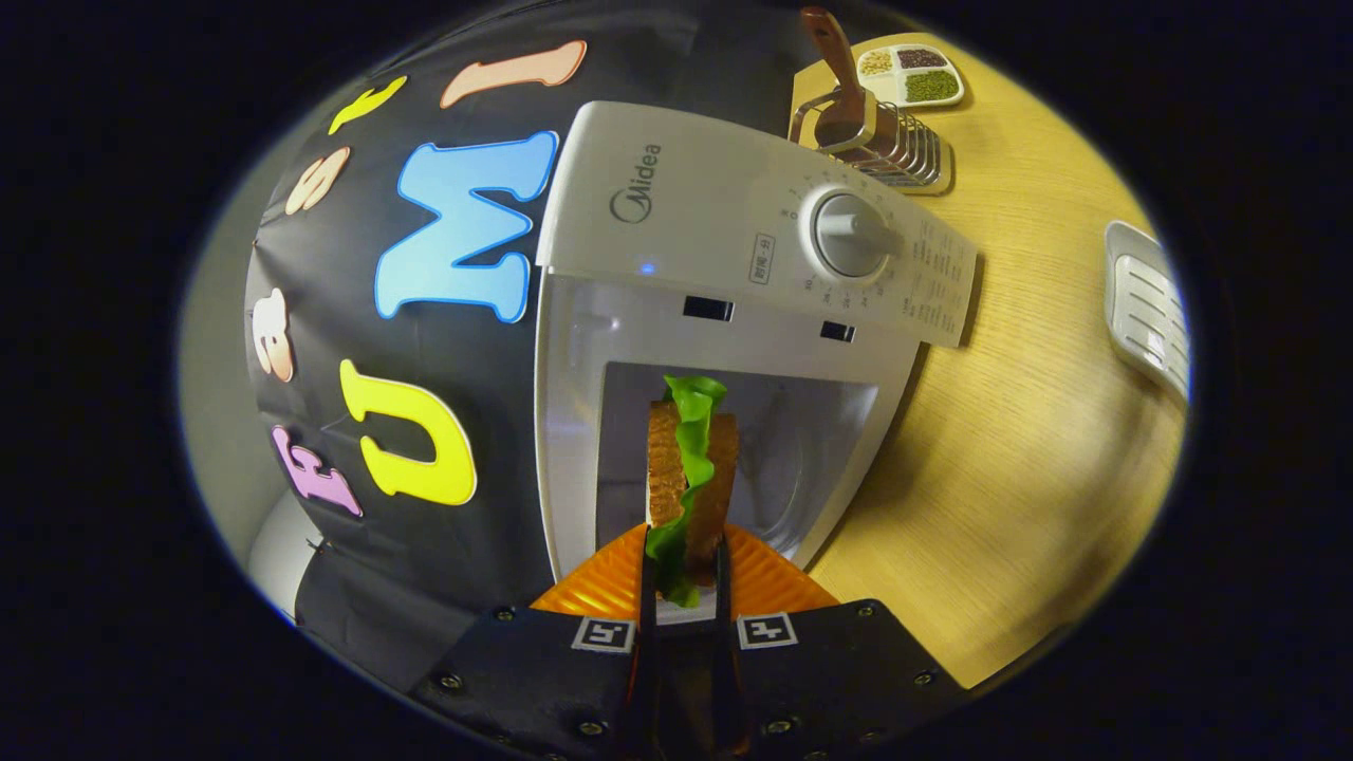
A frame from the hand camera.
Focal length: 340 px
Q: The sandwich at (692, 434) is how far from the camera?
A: 11.2 centimetres
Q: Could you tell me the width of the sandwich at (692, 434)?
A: 3.0 centimetres
